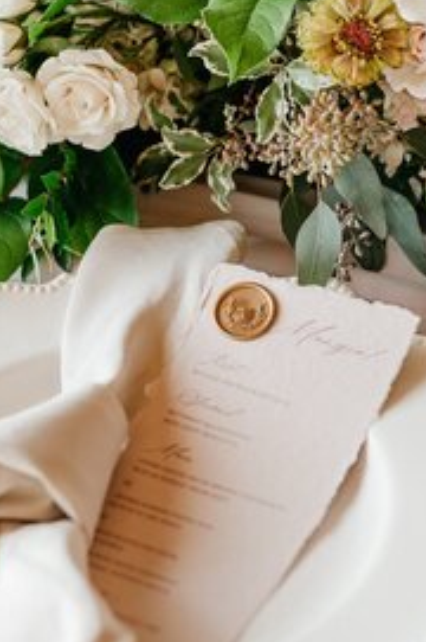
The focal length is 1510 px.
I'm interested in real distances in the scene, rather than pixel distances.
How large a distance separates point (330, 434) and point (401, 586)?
0.40 ft

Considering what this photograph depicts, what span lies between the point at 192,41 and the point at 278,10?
13 centimetres

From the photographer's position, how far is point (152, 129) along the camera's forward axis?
1.07 meters

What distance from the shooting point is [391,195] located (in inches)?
38.0

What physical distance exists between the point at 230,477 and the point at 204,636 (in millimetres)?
108

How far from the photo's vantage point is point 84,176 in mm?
1016

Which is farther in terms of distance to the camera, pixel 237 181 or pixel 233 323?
pixel 237 181

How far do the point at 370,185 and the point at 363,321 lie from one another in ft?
0.37

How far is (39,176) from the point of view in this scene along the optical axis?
102 cm

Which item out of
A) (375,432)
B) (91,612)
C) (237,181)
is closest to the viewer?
(91,612)

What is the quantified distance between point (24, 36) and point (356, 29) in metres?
0.21

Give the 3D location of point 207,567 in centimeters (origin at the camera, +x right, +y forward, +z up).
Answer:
(0, 78, -12)

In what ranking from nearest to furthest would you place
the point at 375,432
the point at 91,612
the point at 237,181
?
1. the point at 91,612
2. the point at 375,432
3. the point at 237,181

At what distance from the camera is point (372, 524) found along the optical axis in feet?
2.62

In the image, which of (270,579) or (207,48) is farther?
(207,48)

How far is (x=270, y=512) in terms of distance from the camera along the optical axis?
32.0 inches

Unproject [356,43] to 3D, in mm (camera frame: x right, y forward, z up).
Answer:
(84, 881, 163)

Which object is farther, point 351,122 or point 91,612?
point 351,122

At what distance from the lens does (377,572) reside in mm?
756

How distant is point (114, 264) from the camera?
3.07 ft

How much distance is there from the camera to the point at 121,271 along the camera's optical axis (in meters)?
0.93

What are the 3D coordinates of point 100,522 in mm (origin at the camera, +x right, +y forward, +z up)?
(-59, 809, -105)

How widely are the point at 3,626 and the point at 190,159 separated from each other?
37 centimetres
